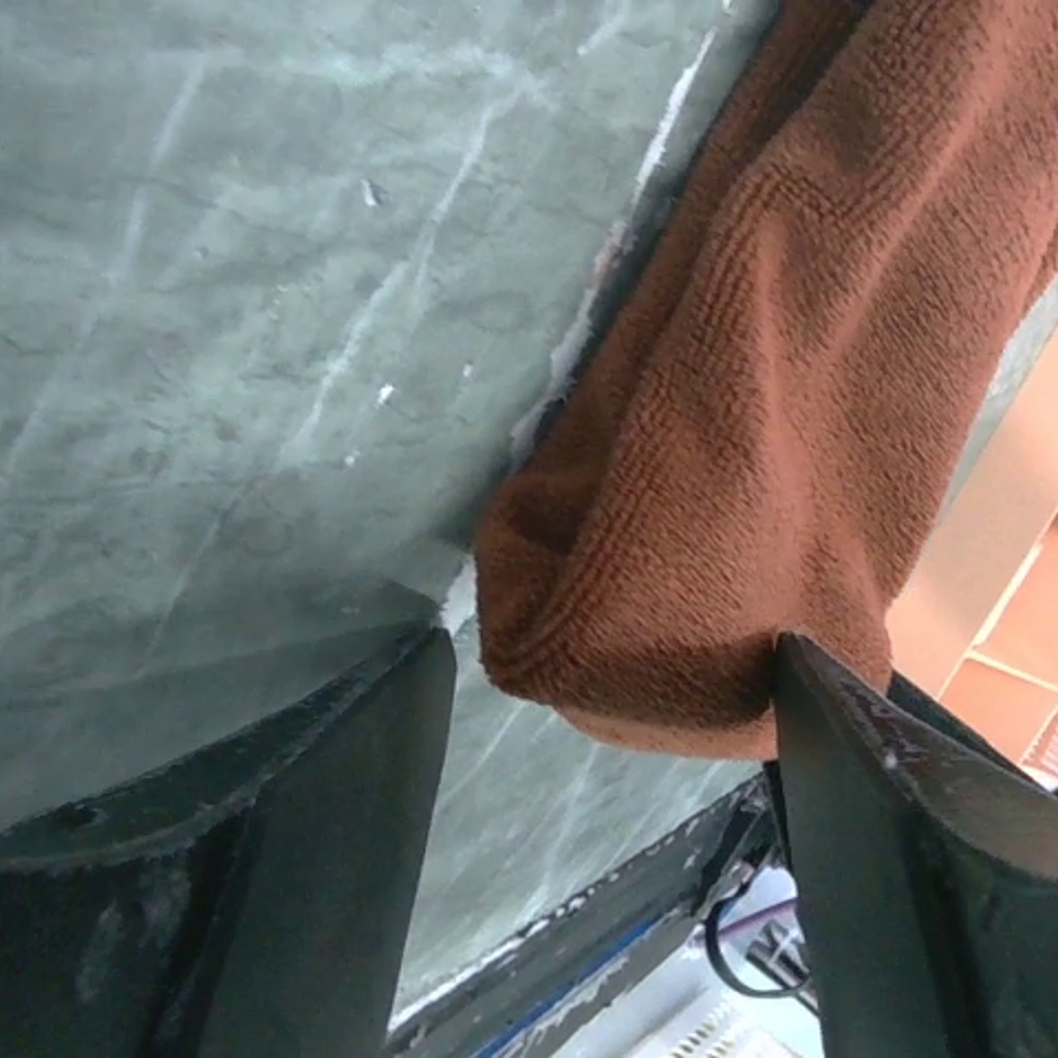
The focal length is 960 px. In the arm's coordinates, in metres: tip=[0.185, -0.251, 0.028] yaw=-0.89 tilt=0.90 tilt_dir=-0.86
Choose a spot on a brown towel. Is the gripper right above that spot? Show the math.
Brown towel: at (710, 519)
Where the gripper would land: (608, 646)
Error right in the image ≈ 0.014 m
Error up in the image ≈ 0.023 m
Image right, in the arm's axes = (cos(yaw), sin(yaw)) = (cos(-0.89), sin(-0.89)) = (0.629, -0.777)
Image up, in the arm's axes = (-sin(yaw), cos(yaw)) = (0.777, 0.629)
Move = error right * image right + error up * image up = 0.014 * (0.629, -0.777) + 0.023 * (0.777, 0.629) = (0.027, 0.004) m
New position = tip + move = (0.185, -0.251) + (0.027, 0.004) = (0.212, -0.247) m
Length of the move = sqrt(0.027^2 + 0.004^2) = 0.027 m
Lined up (within 0.02 m)? 0.027 >= 0.02, so no
